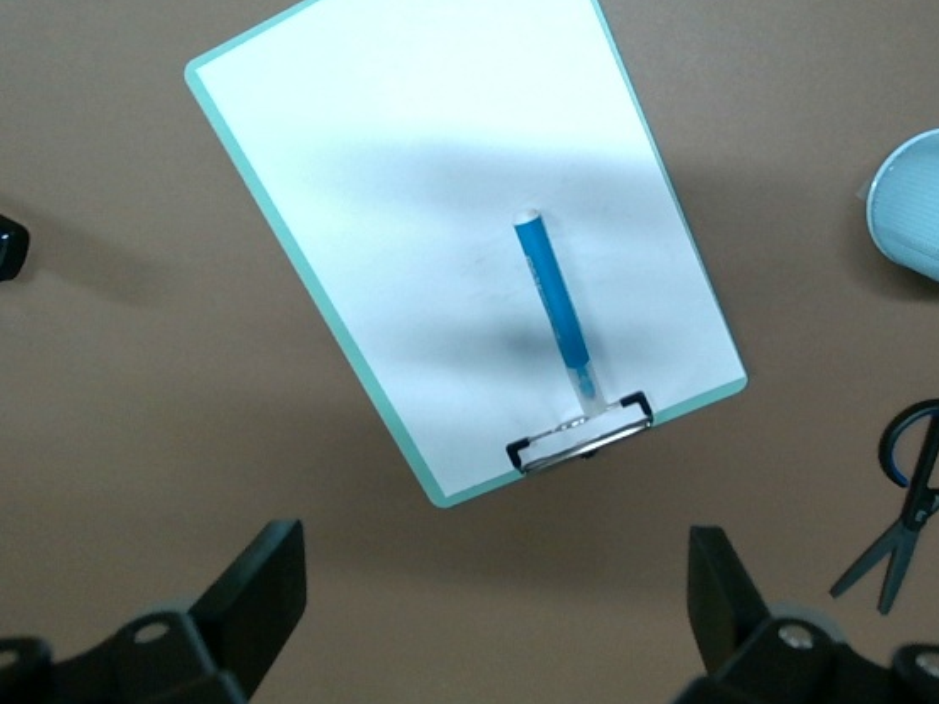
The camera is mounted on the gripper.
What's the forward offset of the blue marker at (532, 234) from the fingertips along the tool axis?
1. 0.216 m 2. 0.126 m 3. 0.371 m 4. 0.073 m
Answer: 1
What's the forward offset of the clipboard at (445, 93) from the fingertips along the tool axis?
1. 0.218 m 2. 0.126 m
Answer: 1
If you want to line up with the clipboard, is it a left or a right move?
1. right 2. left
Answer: 2
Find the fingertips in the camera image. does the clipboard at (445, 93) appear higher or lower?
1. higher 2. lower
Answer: 1
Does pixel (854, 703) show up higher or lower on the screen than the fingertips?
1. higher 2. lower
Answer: 2
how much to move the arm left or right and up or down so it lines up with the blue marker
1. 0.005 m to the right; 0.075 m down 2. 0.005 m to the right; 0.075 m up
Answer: 2
